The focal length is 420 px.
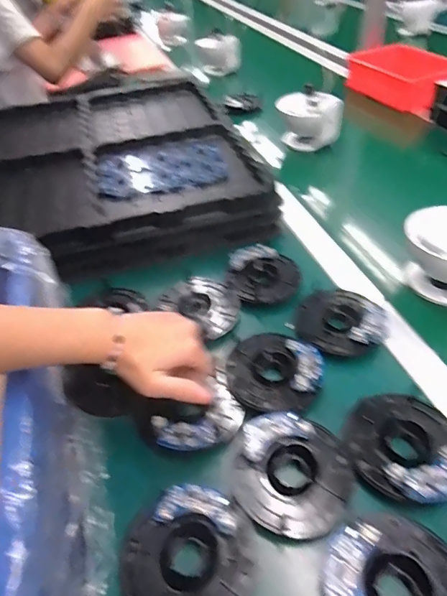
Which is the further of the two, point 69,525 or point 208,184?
point 208,184

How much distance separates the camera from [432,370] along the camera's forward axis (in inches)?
19.28

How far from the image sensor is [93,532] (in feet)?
1.119

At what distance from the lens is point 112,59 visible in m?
1.492

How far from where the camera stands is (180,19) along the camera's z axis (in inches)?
63.25

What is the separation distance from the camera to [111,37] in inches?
65.63

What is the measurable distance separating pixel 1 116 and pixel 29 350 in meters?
0.846

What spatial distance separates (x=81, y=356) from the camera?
13.20 inches

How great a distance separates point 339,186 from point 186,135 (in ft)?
2.147

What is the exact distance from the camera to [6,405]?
1.029 feet

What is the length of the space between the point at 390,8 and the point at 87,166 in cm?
137.2

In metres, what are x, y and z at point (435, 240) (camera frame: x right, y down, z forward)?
(0.255, -0.070, 0.508)

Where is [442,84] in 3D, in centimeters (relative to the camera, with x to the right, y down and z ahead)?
(45.5, -44.5, 87.8)

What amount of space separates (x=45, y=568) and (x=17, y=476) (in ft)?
0.231

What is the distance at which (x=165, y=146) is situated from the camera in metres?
0.793

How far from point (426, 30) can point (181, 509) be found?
177.3 cm

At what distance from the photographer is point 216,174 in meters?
0.693

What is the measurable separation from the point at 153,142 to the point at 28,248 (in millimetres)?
437

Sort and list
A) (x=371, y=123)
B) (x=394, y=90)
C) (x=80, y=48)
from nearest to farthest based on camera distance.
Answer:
(x=394, y=90) < (x=371, y=123) < (x=80, y=48)

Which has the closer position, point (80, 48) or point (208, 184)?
point (208, 184)

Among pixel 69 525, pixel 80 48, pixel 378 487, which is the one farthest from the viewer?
pixel 80 48

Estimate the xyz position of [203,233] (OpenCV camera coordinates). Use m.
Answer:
(-0.029, -0.094, 0.614)

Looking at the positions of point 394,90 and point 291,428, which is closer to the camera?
point 291,428
